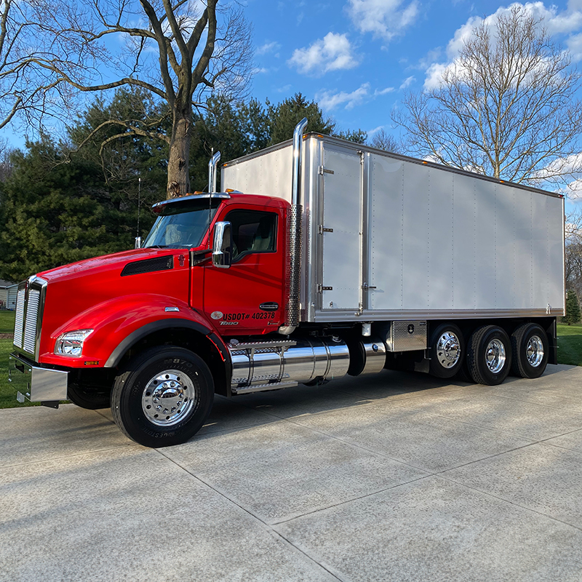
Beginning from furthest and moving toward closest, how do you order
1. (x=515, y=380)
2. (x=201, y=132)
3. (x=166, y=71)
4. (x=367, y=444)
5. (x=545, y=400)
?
(x=201, y=132) > (x=166, y=71) > (x=515, y=380) > (x=545, y=400) > (x=367, y=444)

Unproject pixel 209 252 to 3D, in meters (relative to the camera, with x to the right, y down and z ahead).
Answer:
(-0.91, -0.43, 5.84)

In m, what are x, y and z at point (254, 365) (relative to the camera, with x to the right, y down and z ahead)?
(-0.43, 0.87, 6.08)

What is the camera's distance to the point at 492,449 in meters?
5.23

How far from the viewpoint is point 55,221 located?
917 inches

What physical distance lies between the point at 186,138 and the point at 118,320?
9919 mm

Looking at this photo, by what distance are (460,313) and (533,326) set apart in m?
2.42

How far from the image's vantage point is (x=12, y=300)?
37469mm

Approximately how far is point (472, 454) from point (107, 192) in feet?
73.2

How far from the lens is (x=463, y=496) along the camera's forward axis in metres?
4.00

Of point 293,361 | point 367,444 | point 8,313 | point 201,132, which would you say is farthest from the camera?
point 8,313

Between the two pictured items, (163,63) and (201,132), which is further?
(201,132)

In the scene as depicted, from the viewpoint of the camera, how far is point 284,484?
4219 mm

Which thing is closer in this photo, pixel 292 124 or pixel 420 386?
pixel 420 386

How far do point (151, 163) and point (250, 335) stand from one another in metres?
18.5

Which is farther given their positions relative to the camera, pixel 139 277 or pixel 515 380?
pixel 515 380

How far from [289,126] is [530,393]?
18.5m

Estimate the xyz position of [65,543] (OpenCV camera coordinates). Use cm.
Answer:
(-138, 155, 318)

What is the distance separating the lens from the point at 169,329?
5.39m

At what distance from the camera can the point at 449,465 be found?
470cm

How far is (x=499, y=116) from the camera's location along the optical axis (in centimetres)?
2327

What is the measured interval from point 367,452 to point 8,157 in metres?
25.4

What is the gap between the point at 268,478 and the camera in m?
4.35
